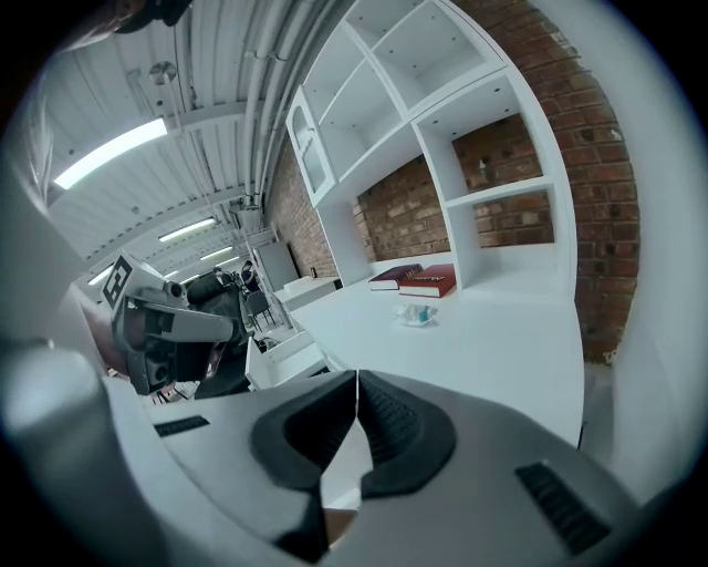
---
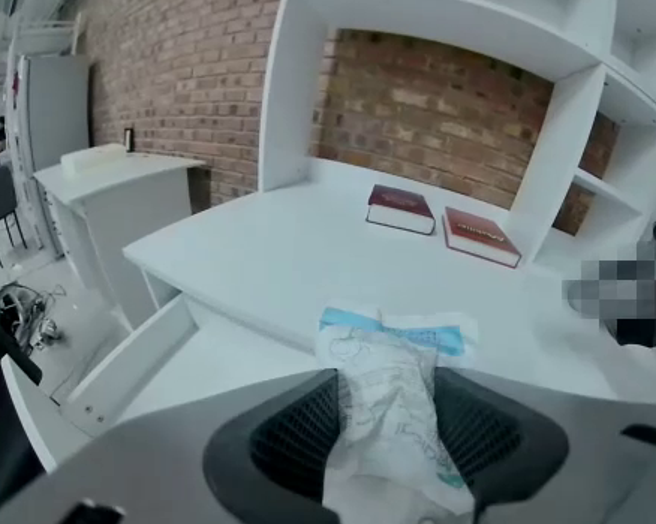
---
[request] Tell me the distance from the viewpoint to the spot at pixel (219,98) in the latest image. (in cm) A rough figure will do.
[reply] roughly 84 centimetres
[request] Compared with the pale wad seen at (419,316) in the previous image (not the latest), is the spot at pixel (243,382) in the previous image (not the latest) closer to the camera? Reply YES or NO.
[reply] NO
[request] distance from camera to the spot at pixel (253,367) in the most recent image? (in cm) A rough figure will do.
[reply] roughly 39 centimetres
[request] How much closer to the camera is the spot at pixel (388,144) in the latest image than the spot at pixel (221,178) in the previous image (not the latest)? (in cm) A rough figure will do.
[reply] 146 centimetres
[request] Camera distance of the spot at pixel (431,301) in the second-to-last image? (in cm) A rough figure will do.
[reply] roughly 47 centimetres
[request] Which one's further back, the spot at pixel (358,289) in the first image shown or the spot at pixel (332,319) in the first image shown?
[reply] the spot at pixel (358,289) in the first image shown
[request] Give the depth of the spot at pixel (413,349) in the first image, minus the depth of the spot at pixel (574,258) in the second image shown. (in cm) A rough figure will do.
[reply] -15 centimetres
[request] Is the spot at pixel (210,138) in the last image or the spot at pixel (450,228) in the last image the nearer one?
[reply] the spot at pixel (450,228) in the last image
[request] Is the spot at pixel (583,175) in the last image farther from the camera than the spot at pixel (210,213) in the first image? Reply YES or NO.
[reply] NO
